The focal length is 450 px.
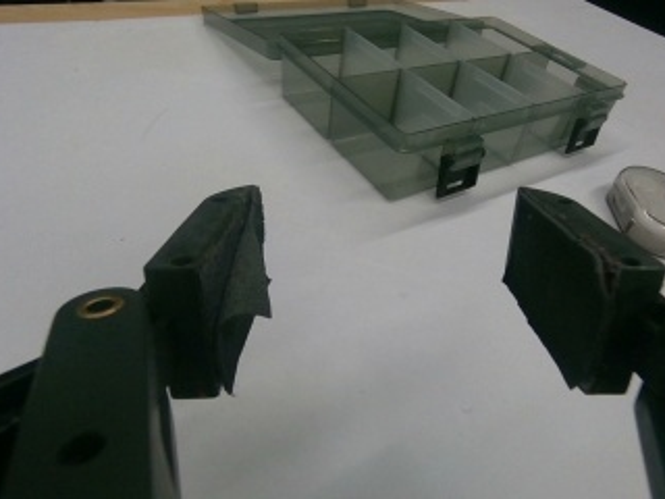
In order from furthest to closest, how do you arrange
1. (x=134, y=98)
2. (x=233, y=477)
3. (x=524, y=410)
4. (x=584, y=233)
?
(x=134, y=98), (x=524, y=410), (x=233, y=477), (x=584, y=233)

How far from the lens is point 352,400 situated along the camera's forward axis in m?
0.156

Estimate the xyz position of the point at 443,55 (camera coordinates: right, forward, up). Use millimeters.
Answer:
(74, 294, 129)

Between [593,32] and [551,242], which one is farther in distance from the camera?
[593,32]

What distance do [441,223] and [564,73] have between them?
188 mm

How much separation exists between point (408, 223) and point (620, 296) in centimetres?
15.6

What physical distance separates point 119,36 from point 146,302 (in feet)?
1.135

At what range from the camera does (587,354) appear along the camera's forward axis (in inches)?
3.09

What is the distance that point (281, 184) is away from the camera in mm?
240

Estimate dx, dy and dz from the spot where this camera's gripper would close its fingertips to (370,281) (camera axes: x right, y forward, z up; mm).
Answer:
(5, 90, -19)

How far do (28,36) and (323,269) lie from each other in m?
0.295

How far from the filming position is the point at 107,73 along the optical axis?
12.02 inches

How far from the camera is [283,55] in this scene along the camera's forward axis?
282 millimetres

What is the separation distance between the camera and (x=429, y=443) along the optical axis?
14.8cm

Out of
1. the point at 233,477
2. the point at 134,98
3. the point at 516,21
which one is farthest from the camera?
the point at 516,21

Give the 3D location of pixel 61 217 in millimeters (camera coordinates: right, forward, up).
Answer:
(-119, 206, 14)

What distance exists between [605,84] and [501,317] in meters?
0.214

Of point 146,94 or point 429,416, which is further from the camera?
point 146,94

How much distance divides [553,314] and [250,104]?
252 mm

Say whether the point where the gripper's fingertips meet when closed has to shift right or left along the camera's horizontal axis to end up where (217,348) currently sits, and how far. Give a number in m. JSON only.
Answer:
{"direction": "left", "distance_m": 0.033}

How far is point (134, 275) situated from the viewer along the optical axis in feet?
0.612

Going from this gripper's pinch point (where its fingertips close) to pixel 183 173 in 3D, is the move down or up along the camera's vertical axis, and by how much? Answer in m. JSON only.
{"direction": "up", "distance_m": 0.035}

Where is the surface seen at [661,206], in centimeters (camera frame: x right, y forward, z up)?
(17.9, 23.1, 2.3)

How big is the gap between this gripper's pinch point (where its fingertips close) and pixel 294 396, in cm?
7.7

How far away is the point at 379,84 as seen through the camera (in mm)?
261

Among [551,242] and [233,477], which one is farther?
[233,477]

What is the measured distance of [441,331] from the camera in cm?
18.1
